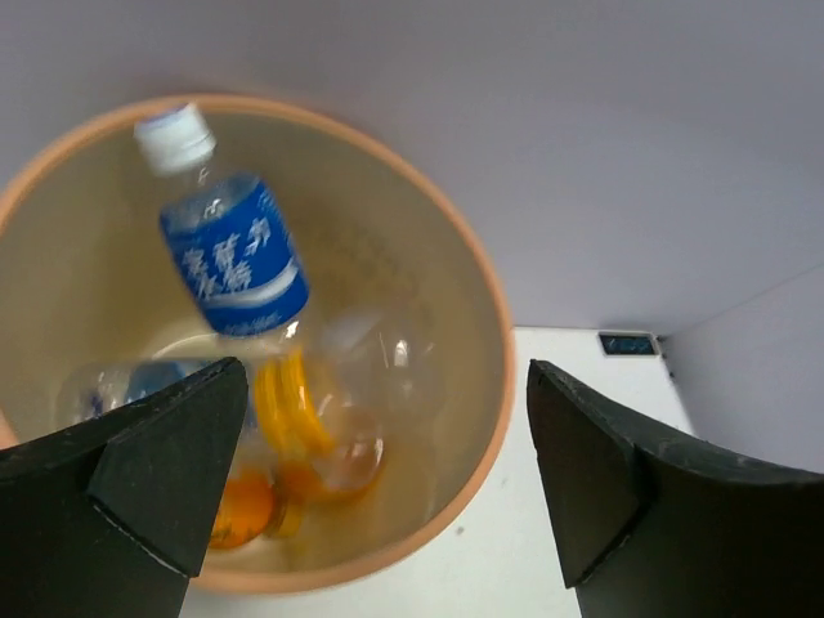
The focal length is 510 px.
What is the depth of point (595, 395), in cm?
11.1
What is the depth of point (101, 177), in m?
0.239
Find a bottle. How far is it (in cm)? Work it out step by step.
Position in the image: (227, 238)
Endpoints: (175, 108), (273, 352)
Size in pixels = √((273 − 175)² + (352 − 108)²) = 263 px
Real size ≈ 13.1 cm
Distance from the camera = focal length × real size / size in pixels = 510 × 13.1 / 263 = 25.4 cm
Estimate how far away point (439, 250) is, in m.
0.306
